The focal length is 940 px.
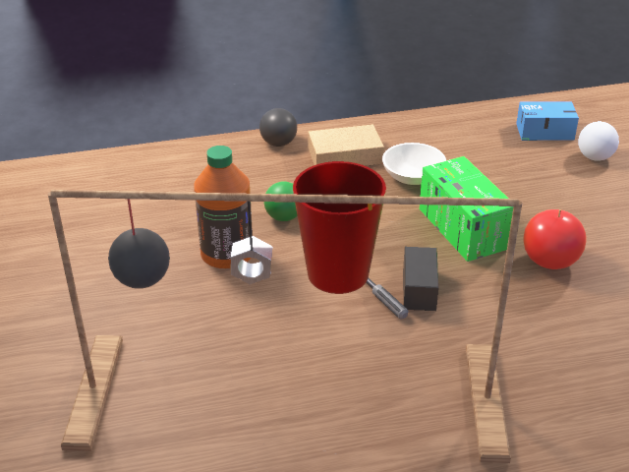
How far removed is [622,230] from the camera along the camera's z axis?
124.1 cm

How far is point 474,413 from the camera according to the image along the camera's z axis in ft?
3.232

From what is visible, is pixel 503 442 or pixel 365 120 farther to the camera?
pixel 365 120

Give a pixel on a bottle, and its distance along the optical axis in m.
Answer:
(221, 214), 1.130 m

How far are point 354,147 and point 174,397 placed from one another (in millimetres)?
498

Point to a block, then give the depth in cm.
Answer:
[420,278], 110.6 cm

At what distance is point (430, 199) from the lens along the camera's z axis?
839mm

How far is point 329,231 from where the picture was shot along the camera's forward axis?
85.9 centimetres

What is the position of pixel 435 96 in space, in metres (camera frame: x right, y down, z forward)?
(0.433, -0.496, 3.343)

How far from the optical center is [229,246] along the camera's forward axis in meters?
1.161

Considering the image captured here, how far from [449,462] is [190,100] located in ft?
8.388

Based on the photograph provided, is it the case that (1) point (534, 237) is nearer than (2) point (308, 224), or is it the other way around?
(2) point (308, 224)

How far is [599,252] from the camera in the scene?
3.954 feet

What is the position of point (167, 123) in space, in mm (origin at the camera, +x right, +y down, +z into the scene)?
(-503, -385, 3206)

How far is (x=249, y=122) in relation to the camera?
3.209 metres

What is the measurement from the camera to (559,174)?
1.346 metres

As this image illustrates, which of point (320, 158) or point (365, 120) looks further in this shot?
point (365, 120)

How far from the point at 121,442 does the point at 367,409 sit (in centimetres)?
25.8

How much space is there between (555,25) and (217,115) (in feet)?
4.905
